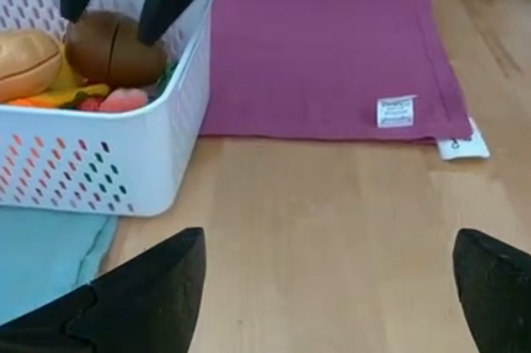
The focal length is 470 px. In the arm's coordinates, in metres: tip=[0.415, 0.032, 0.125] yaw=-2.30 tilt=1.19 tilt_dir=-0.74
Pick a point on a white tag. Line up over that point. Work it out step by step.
White tag: pixel (393, 106)
Where the gripper would land: below the image
Gap right in the image ~ 0.068 m
Gap up in the image ~ 0.212 m
Image right, in the arm's axes = (cos(yaw), sin(yaw)) = (cos(-2.30), sin(-2.30)) = (-0.666, -0.746)
Image up, in the arm's axes = (-sin(yaw), cos(yaw)) = (0.746, -0.666)
Move = gap right * image right + gap up * image up = 0.068 * (-0.666, -0.746) + 0.212 * (0.746, -0.666) = (0.113, -0.192) m
New position = tip + move = (0.415, 0.032) + (0.113, -0.192) = (0.528, -0.160) m
Length of the move = sqrt(0.113**2 + (-0.192)**2) = 0.223 m
Lined up already (within 0.02 m)? 0.223 >= 0.02, so no
